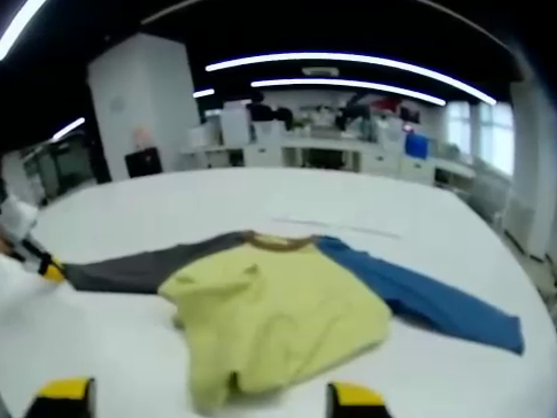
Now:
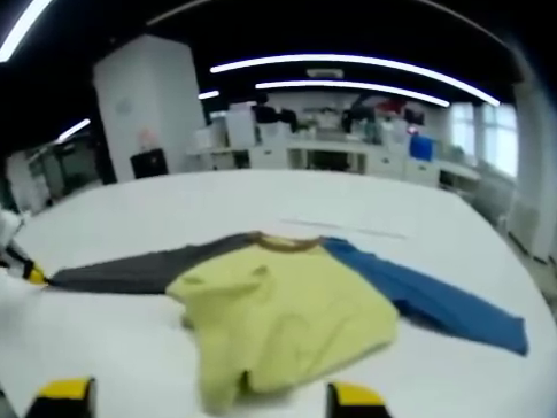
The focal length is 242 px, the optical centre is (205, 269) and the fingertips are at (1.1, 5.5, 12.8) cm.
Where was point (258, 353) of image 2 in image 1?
[246, 354]
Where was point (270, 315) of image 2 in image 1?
[260, 314]
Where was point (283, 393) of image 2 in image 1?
[272, 394]
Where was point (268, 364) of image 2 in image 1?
[256, 365]
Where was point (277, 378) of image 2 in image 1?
[266, 379]
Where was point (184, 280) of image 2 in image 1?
[176, 280]
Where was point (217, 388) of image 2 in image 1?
[207, 389]
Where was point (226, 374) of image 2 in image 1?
[216, 375]
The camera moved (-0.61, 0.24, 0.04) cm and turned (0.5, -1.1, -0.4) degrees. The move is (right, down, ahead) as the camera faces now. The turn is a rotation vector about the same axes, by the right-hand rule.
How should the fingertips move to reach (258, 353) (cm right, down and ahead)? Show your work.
Same point in image 1: (246, 354)
Lens distortion: small
With the camera's turn undone = (246, 354) rotated by (-0.5, 1.1, 0.4) degrees = (250, 357)
Parallax in x = 250 - 258 = -8 px, too small to triangulate
Depth: about 18.5 cm
Right of the camera: about 4.3 cm
Down from the camera: about 6.9 cm
From the fingertips = (right, down, depth) - fingertips = (4.3, 6.9, 18.5) - (1.1, 5.5, 12.8) = (3.2, 1.4, 5.7) cm
Would closing now pinch that exact spot? no
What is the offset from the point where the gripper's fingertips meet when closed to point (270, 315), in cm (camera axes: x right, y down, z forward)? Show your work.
Same point in image 1: (260, 314)
Lens distortion: small
With the camera's turn undone = (260, 314) rotated by (-0.5, 1.1, 0.4) degrees = (265, 317)
Parallax in x = 265 - 270 = -5 px, too small to triangulate
Depth: about 23.0 cm
Right of the camera: about 6.4 cm
Down from the camera: about 4.5 cm
From the fingertips = (right, down, depth) - fingertips = (6.4, 4.5, 23.0) - (1.1, 5.5, 12.8) = (5.3, -1.0, 10.2) cm
Would closing now pinch that exact spot? no
